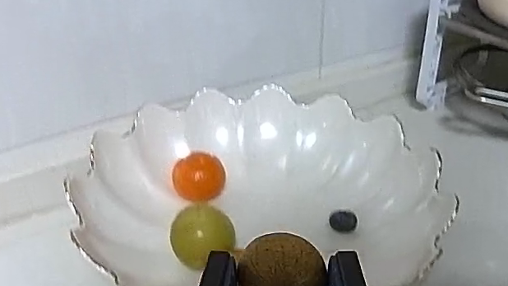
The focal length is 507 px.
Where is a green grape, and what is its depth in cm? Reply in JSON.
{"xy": [201, 234], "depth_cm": 34.7}
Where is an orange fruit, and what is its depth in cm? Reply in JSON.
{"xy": [199, 176], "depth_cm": 42.4}
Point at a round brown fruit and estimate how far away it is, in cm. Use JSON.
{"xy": [281, 275], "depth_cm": 12.0}
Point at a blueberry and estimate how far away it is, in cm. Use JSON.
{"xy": [343, 222], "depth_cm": 40.1}
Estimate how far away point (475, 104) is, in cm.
64.0
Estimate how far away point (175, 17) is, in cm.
44.3
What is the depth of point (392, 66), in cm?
62.4
